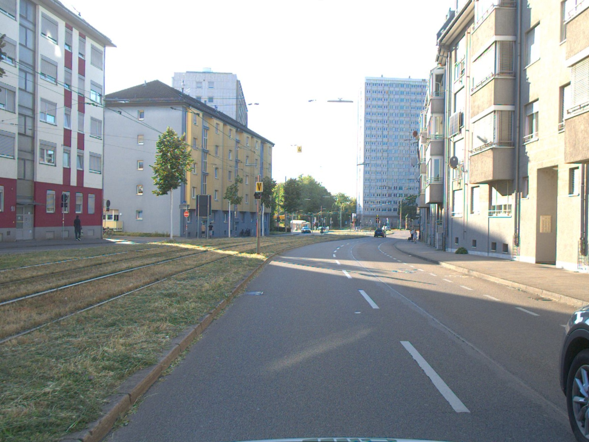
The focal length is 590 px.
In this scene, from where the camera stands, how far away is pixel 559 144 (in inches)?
781

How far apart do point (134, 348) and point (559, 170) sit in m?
17.2

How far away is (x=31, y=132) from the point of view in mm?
40931

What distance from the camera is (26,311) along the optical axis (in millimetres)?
9694

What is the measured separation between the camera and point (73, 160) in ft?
151

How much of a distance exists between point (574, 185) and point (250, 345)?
49.6 feet

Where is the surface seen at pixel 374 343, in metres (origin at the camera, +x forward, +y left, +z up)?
(7.55, -1.02, -1.49)

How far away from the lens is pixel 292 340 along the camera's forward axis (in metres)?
7.81

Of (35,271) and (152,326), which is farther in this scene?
(35,271)

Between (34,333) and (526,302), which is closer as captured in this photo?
(34,333)

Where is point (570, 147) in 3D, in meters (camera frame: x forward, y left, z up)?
(17.02, -8.04, 2.04)

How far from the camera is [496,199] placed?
26.8 m

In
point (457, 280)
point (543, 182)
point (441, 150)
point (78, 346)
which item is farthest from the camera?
point (441, 150)

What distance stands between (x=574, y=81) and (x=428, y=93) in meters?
25.5

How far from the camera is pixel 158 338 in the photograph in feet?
23.9

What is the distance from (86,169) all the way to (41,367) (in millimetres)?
44848

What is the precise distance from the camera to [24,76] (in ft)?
132

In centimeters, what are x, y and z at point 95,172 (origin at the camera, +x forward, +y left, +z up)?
(4983, 1640, 381)

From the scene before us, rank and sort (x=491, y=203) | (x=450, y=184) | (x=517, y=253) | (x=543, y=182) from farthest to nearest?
(x=450, y=184) → (x=491, y=203) → (x=517, y=253) → (x=543, y=182)

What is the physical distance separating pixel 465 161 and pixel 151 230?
46.3 m

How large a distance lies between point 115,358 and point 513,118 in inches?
862

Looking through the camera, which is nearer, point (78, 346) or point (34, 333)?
point (78, 346)

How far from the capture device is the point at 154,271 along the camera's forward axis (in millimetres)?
16490
